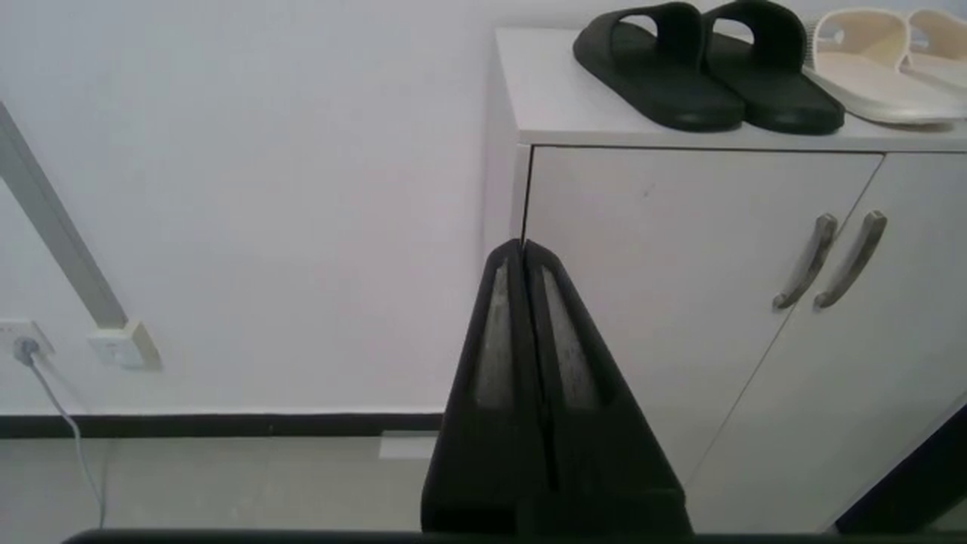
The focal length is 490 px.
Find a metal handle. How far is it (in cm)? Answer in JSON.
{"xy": [874, 221], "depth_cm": 29.6}
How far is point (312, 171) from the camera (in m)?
0.505
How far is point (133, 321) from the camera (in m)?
0.616
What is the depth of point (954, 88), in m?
0.299
